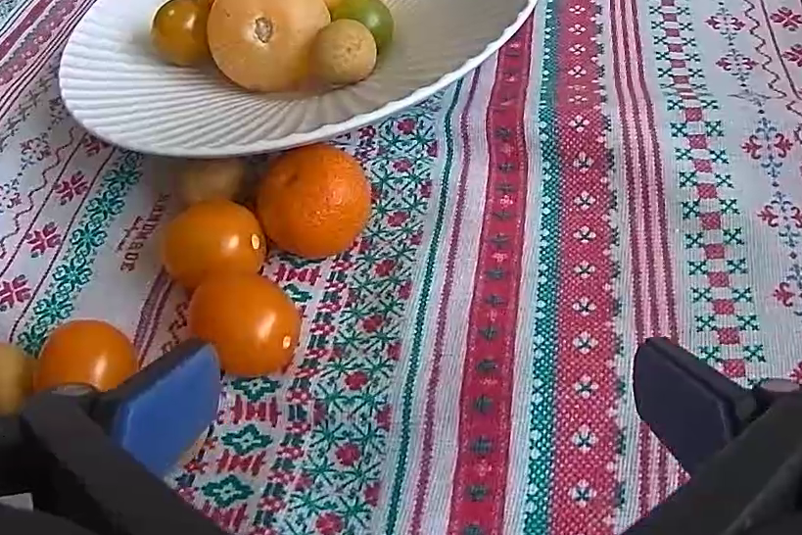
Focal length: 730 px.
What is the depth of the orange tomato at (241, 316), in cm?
22.0
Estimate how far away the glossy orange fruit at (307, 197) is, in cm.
23.7
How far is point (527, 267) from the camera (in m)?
0.227
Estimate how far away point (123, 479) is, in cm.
6.7
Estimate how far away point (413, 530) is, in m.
0.171
